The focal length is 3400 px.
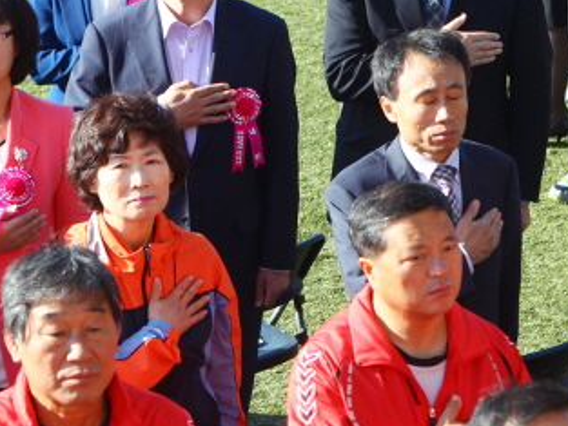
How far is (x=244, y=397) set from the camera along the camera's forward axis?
32.7 feet

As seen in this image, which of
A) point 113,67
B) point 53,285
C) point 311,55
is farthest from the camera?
point 311,55

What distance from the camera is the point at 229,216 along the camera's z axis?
990 centimetres

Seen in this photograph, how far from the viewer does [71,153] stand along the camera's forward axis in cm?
845

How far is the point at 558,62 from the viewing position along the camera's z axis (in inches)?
597

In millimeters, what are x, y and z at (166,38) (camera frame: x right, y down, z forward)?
(-345, -511, 9969)

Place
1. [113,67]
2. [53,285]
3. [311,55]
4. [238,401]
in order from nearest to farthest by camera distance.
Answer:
1. [53,285]
2. [238,401]
3. [113,67]
4. [311,55]

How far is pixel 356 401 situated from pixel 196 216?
2.64 meters

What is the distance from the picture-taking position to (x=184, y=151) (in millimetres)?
8498

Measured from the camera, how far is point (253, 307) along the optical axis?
9998 mm

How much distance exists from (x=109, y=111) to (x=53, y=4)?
9.73 feet

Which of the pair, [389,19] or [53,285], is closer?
[53,285]

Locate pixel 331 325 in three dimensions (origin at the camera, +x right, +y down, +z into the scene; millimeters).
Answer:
(104, 249, 7565)

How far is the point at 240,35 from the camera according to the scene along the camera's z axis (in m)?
9.93

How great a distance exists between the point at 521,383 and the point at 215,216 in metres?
3.05

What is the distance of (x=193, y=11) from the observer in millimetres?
9986

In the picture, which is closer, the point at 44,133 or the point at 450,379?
the point at 450,379

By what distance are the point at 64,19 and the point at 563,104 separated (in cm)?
439

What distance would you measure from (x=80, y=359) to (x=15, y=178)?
83.2 inches

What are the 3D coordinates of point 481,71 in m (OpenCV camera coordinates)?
(0.61, -0.44, 10.54)

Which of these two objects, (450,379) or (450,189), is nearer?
(450,379)

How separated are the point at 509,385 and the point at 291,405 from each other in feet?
1.56

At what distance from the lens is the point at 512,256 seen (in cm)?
930
